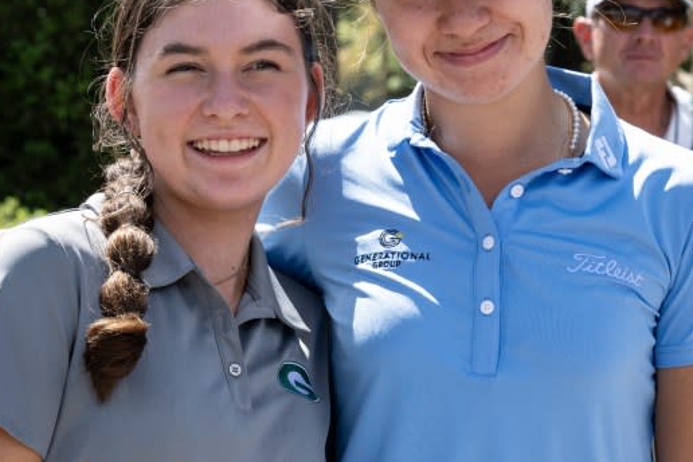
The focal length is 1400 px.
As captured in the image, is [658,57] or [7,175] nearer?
[658,57]

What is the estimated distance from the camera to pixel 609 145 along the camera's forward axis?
234cm

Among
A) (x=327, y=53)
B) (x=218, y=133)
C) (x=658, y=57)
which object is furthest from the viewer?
(x=658, y=57)

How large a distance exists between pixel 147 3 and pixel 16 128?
25.7ft

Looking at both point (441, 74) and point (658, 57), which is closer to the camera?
point (441, 74)

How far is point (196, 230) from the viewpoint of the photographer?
228cm

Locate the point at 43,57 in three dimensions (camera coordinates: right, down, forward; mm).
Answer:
(-2128, -1224, 9871)

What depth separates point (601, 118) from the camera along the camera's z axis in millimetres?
2416

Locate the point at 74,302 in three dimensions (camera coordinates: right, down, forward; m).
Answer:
(-0.39, 0.10, 2.03)

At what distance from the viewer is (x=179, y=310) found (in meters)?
2.15

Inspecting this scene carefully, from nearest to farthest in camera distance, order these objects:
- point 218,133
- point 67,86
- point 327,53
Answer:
point 218,133
point 327,53
point 67,86

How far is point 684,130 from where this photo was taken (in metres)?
3.90

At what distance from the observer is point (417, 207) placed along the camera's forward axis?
234cm

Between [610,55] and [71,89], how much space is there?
6240 millimetres

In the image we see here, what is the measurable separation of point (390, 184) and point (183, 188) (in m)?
0.38

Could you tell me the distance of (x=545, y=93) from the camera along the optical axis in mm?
2489

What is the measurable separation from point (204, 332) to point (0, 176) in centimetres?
802

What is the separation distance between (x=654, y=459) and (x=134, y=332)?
0.90 meters

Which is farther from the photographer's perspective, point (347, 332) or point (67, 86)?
point (67, 86)

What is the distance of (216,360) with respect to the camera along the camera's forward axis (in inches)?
83.4

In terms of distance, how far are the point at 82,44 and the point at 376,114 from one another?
752 centimetres

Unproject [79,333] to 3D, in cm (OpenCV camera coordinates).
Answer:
(-38, 15, 201)

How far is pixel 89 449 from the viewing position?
197 centimetres
